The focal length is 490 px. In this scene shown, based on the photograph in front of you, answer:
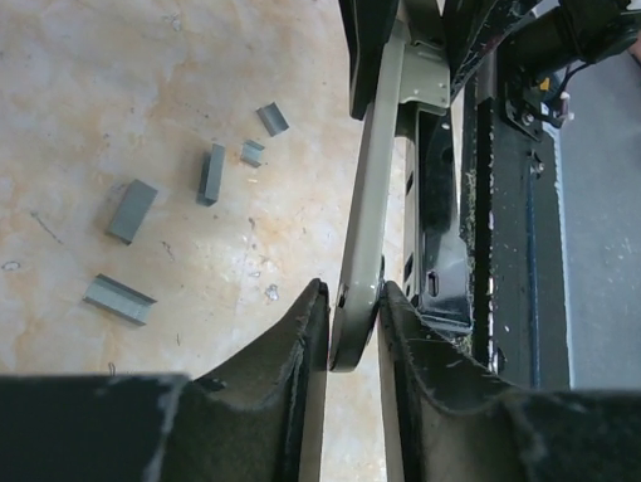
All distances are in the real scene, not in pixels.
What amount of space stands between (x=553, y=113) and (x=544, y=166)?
76 mm

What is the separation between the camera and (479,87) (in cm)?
49.5

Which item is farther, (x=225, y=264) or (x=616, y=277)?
(x=616, y=277)

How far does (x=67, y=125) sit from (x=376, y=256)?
189 millimetres

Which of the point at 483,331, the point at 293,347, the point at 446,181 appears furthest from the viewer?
the point at 483,331

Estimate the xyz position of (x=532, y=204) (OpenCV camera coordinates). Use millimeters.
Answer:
(216, -37, 487)

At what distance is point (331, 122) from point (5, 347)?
0.781 ft

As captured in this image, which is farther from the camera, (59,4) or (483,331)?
(483,331)

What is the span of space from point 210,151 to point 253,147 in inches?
1.07

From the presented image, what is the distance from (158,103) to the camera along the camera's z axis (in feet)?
0.91

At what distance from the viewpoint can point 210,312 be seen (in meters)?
0.27

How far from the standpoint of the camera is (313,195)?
1.077 ft

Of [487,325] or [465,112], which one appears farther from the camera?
[465,112]

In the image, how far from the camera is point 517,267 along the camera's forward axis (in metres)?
0.45

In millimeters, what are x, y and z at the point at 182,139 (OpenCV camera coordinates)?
(-78, -58, 281)

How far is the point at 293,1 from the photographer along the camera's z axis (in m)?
0.36

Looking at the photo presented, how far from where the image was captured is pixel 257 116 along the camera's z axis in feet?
1.04

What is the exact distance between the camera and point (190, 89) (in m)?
0.29

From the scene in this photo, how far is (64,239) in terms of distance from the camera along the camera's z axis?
0.766 feet

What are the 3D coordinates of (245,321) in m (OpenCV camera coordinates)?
(-0.041, 0.045, 0.277)

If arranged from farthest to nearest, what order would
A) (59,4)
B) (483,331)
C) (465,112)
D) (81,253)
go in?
(465,112) > (483,331) > (59,4) > (81,253)

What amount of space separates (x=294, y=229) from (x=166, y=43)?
13.3cm

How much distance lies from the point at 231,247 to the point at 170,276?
0.130 feet
